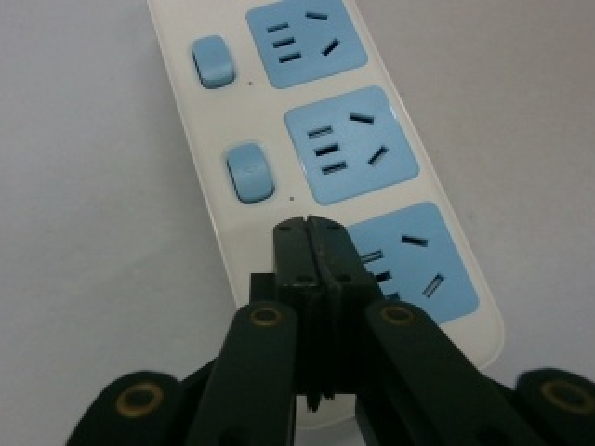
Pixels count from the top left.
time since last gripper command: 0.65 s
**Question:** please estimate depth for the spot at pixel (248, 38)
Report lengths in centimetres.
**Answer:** 13.7 cm

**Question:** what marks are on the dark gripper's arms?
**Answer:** brownish-gold rings

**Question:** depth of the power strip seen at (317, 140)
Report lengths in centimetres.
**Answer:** 12.8 cm

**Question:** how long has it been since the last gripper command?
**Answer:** it's been 0.65 s since the last gripper command.

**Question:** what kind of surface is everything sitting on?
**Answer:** it's on a plain, pale greyish surface.

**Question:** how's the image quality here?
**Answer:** a bit soft and grainy, with dull lighting

